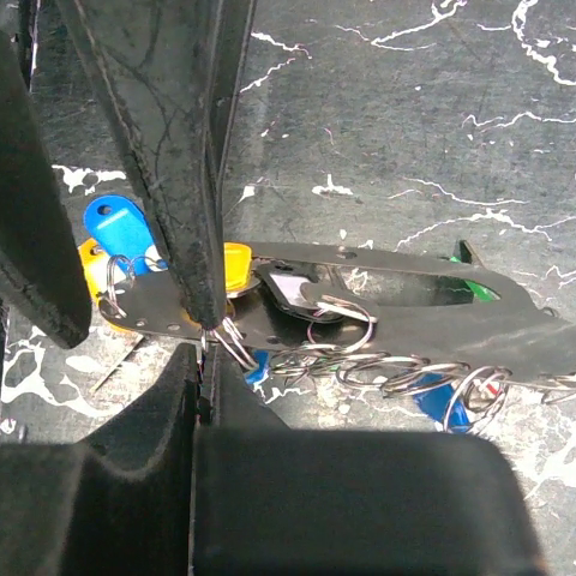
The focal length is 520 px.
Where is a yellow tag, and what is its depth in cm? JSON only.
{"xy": [239, 285], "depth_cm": 15.7}
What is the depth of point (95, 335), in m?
0.220
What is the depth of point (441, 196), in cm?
21.3
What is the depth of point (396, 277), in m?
0.196
